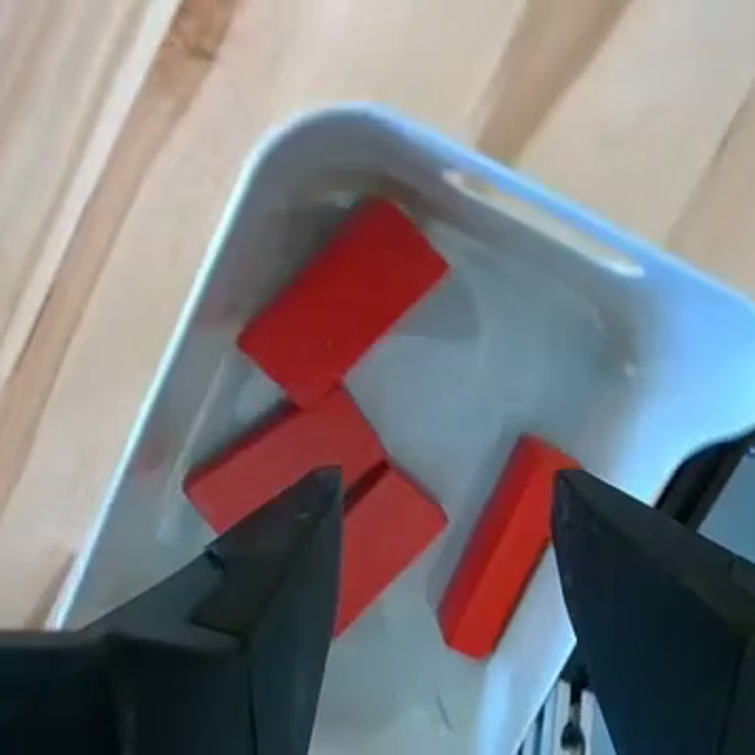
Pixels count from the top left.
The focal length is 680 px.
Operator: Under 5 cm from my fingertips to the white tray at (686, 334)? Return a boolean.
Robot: false
